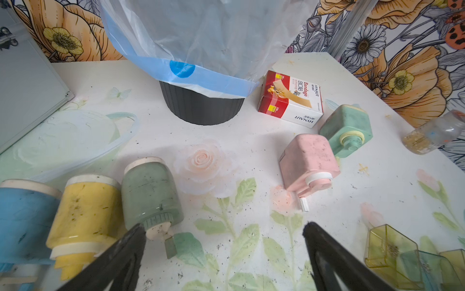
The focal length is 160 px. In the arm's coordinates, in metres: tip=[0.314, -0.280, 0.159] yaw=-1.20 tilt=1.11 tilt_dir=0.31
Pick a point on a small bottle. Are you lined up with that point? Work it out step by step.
Small bottle: at (151, 200)
Spot straight below the gripper: (212, 253)
Gap right in the image ≈ -0.069 m
Gap up in the image ≈ 0.037 m
Image right, in the arm's axes = (cos(yaw), sin(yaw)) = (cos(-1.20), sin(-1.20)) = (0.362, -0.932)
Image up, in the arm's axes = (-sin(yaw), cos(yaw)) = (0.932, 0.362)
Move = gap right × image right + gap up × image up = -0.069 × (0.362, -0.932) + 0.037 × (0.932, 0.362) = (0.010, 0.078) m
Target = tip + move = (0.314, -0.280) + (0.010, 0.078) = (0.324, -0.202) m
Length of the move = √(0.010² + 0.078²) = 0.079 m
Lined up (within 0.02 m)? 0.079 ≥ 0.02, so no
